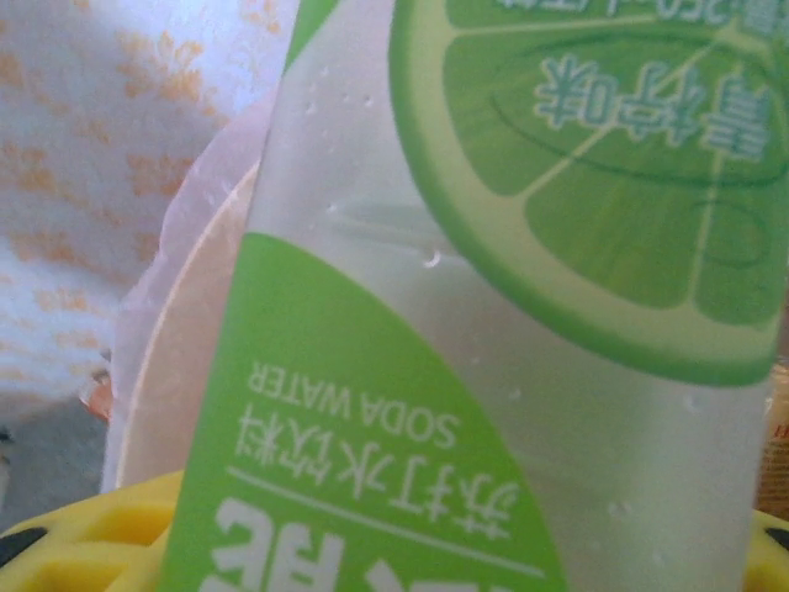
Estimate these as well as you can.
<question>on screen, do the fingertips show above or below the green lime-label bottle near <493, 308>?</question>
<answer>below</answer>
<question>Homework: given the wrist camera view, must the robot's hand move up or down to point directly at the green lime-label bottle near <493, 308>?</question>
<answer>up</answer>
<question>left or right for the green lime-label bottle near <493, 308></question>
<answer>right</answer>
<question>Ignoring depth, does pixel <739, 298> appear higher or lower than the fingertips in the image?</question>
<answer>higher</answer>
